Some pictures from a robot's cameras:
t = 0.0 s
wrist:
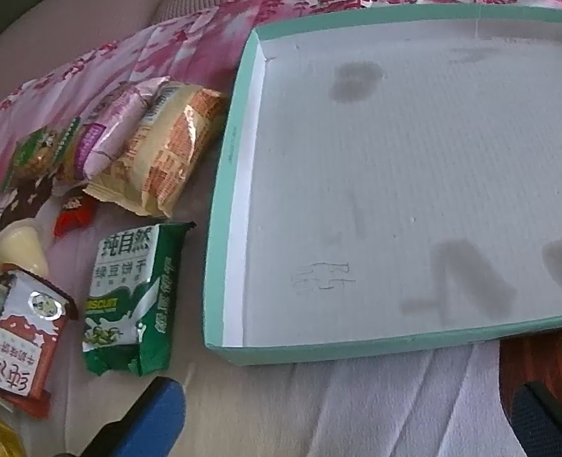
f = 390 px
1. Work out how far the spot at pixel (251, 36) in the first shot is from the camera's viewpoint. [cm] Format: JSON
{"result_cm": 26.4}
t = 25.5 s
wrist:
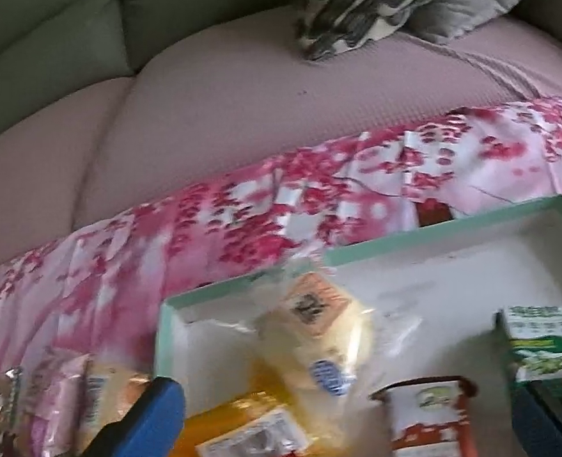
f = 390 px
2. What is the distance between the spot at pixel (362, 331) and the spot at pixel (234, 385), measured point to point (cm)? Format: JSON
{"result_cm": 9.4}
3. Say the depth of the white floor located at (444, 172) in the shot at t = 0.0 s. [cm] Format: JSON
{"result_cm": 19.3}
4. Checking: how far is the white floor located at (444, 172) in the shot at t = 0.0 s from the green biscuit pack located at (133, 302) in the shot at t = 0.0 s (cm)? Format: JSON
{"result_cm": 16.9}
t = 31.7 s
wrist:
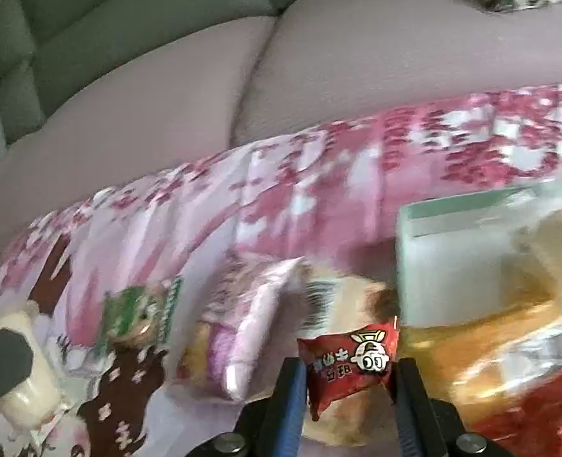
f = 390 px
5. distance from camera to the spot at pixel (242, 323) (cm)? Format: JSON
{"result_cm": 22.6}
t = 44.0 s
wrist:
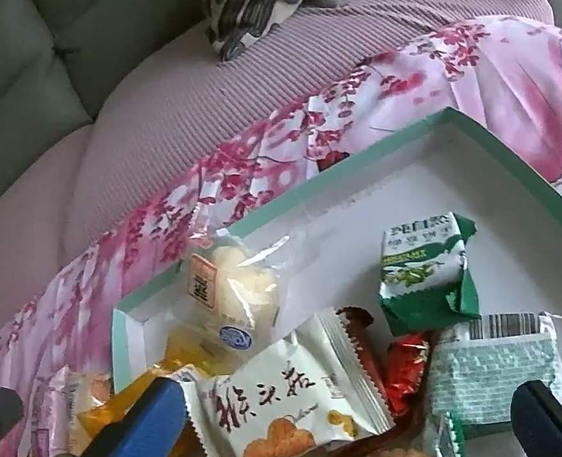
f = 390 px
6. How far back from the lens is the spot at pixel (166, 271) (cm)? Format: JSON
{"result_cm": 28.3}
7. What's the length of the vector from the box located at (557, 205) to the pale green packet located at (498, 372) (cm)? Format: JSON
{"result_cm": 10.1}
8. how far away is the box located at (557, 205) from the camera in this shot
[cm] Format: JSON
{"result_cm": 17.4}
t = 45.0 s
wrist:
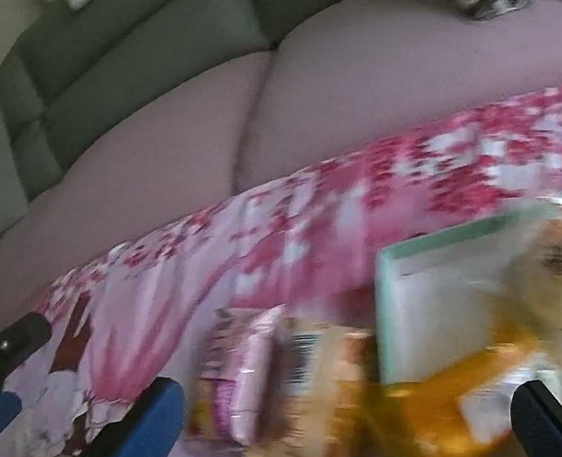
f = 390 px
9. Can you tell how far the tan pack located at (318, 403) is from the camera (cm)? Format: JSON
{"result_cm": 18.8}
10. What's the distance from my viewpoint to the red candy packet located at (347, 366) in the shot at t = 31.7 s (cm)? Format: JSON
{"result_cm": 11.3}
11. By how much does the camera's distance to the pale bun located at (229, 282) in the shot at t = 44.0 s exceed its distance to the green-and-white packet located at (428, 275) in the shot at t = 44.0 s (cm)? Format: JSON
{"result_cm": 5.7}
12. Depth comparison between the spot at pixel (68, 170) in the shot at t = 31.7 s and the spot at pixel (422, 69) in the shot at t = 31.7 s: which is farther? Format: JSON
{"result": "spot at pixel (68, 170) in the shot at t = 31.7 s"}
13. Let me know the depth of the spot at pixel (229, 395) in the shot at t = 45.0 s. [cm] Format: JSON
{"result_cm": 22.6}
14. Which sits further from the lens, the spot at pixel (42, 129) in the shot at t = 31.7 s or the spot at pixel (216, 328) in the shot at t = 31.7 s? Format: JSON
{"result": "spot at pixel (42, 129) in the shot at t = 31.7 s"}
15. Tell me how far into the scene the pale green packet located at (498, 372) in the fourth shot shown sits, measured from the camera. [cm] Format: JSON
{"result_cm": 13.8}
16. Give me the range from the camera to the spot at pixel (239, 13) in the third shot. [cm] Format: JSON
{"result_cm": 84.6}
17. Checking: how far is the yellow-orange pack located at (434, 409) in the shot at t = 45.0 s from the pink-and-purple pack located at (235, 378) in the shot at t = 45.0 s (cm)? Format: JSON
{"result_cm": 13.1}
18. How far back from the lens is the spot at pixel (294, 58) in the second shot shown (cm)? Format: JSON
{"result_cm": 49.9}
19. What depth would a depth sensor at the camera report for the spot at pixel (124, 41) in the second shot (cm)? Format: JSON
{"result_cm": 83.2}
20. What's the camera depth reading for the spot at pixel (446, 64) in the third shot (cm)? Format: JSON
{"result_cm": 37.5}
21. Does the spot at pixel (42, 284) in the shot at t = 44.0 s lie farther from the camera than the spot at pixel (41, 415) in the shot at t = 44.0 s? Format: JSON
{"result": true}
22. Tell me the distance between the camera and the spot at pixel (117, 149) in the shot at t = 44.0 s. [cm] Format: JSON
{"result_cm": 54.6}
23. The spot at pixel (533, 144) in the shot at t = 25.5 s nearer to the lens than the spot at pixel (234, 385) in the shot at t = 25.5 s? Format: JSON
{"result": false}
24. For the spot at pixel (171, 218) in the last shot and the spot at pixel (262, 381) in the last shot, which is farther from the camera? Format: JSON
{"result": "spot at pixel (171, 218) in the last shot"}
